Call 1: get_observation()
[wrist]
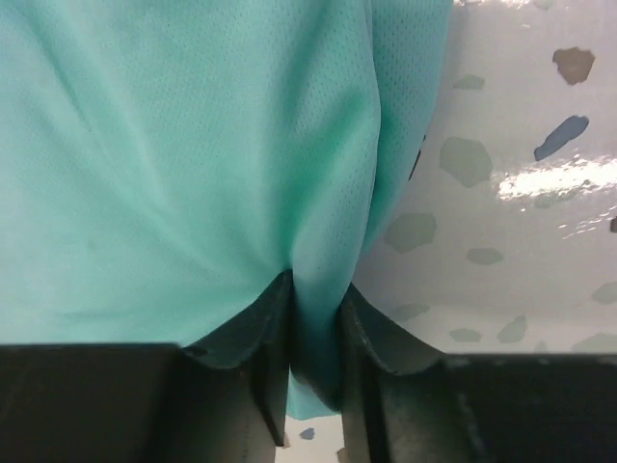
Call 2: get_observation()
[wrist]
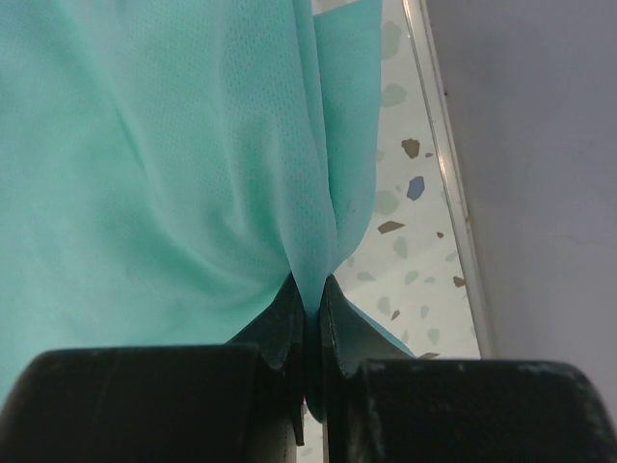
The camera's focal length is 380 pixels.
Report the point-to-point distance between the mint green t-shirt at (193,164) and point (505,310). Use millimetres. 251
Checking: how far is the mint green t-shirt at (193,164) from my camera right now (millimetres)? 163
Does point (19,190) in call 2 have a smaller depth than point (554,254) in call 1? nope
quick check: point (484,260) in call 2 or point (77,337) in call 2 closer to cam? point (77,337) in call 2
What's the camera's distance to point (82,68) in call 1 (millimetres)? 136
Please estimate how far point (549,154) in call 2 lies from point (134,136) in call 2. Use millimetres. 210
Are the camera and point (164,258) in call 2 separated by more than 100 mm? yep
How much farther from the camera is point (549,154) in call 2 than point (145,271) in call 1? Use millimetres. 33
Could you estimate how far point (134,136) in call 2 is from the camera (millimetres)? 171
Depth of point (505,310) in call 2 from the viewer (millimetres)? 289
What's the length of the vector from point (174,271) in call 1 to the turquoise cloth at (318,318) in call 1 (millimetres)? 75
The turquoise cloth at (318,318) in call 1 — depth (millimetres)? 125
